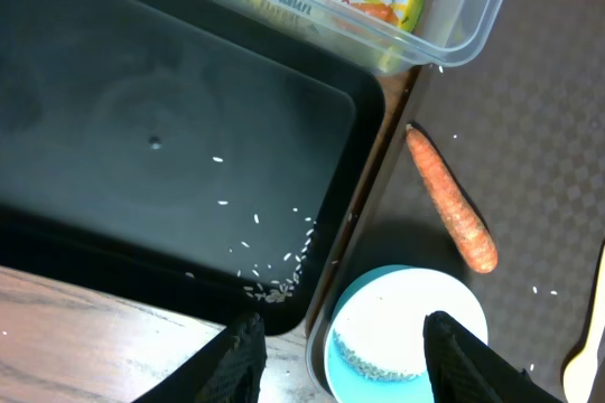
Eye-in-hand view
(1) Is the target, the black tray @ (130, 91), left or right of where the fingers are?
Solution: The answer is left.
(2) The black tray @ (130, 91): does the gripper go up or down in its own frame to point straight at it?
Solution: To aim directly at the black tray @ (130, 91), the end effector must shift, in its own frame, up.
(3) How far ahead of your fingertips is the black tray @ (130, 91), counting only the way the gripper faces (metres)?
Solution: Looks like 0.176 m.
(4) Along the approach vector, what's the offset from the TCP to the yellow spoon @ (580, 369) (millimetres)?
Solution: About 161 mm, forward only.
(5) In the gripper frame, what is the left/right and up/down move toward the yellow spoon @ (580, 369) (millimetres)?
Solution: Move 222 mm to the right and 214 mm down.
